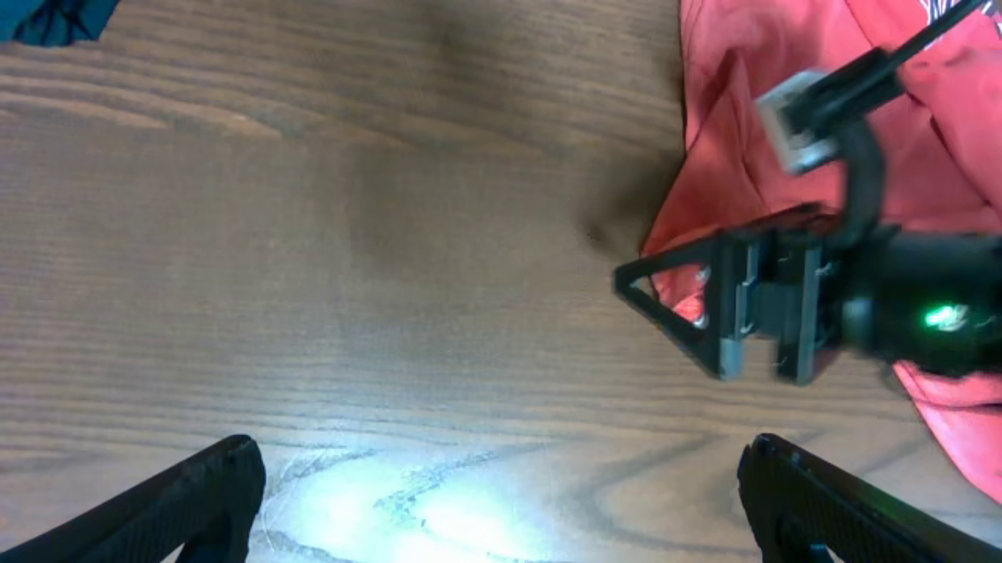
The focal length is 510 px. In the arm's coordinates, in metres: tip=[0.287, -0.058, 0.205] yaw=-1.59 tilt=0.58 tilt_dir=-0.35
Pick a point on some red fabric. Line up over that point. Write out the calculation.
Red fabric: at (753, 39)
Going straight down, the gripper lands at: (425, 370)
Gap right in the image ≈ 0.228 m
Gap up in the image ≈ 0.236 m
Image right, in the arm's axes = (cos(yaw), sin(yaw)) = (cos(-1.59), sin(-1.59)) = (-0.019, -1.000)
Image up, in the arm's axes = (-sin(yaw), cos(yaw)) = (1.000, -0.019)
Move = gap right * image right + gap up * image up = 0.228 * (-0.019, -1.000) + 0.236 * (1.000, -0.019) = (0.232, -0.232) m
New position = tip + move = (0.287, -0.058) + (0.232, -0.232) = (0.519, -0.290) m
Distance to move = sqrt(0.232^2 + (-0.232)^2) = 0.328 m
Already lined up (within 0.02 m)? 0.328 >= 0.02, so no
